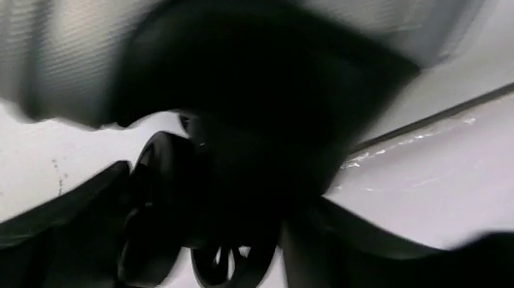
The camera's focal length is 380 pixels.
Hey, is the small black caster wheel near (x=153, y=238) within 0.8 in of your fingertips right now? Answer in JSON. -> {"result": false}
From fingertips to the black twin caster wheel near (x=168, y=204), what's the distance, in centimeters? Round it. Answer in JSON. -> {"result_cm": 3}
